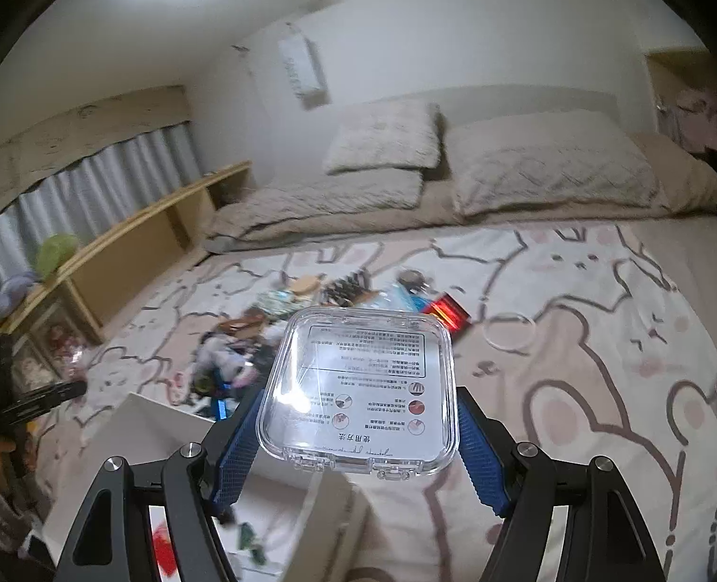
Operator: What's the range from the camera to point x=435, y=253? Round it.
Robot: about 62 cm
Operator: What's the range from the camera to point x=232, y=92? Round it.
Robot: about 112 cm
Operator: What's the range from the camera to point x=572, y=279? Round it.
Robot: about 42 cm
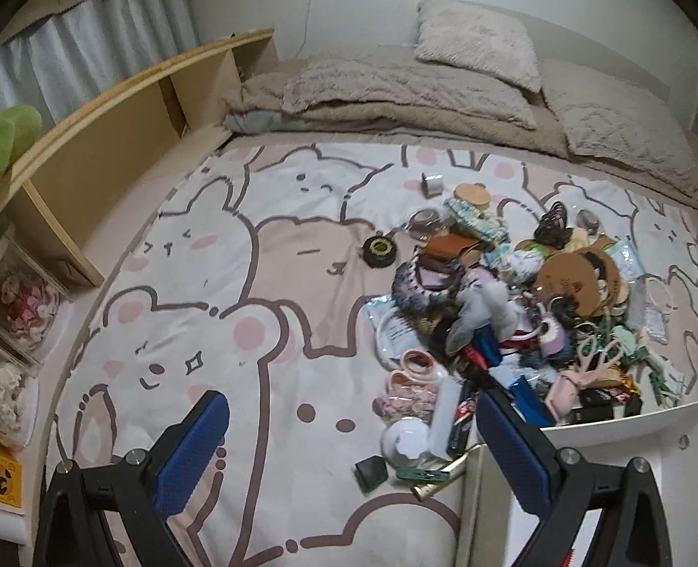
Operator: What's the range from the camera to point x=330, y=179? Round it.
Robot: about 56 cm
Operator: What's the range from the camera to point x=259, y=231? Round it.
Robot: about 48 cm
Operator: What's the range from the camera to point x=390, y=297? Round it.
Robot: about 38 cm
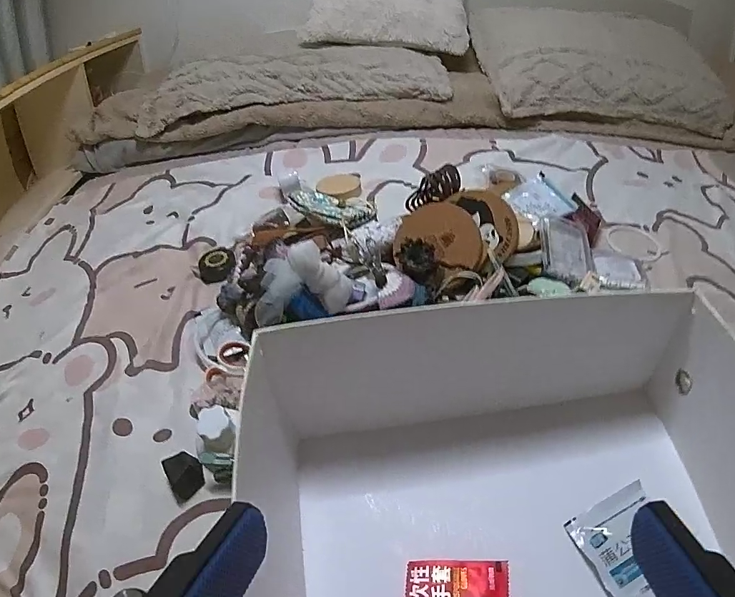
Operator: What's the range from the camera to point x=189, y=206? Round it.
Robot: about 67 cm
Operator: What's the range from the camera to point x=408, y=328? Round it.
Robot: about 26 cm
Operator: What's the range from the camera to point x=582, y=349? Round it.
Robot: about 29 cm
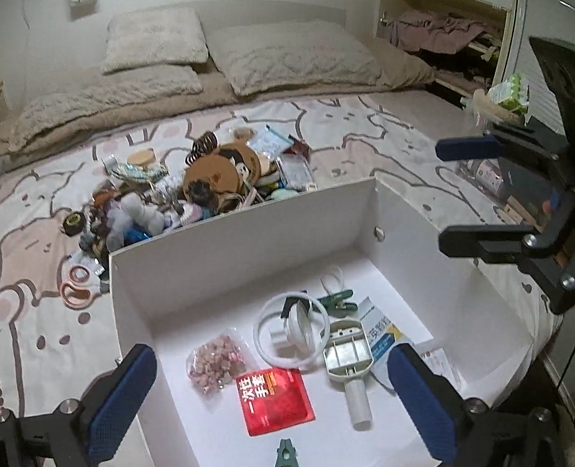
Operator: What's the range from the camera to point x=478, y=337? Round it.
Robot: about 24 cm
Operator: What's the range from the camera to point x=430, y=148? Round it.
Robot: about 71 cm
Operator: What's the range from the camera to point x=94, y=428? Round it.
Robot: about 5 cm
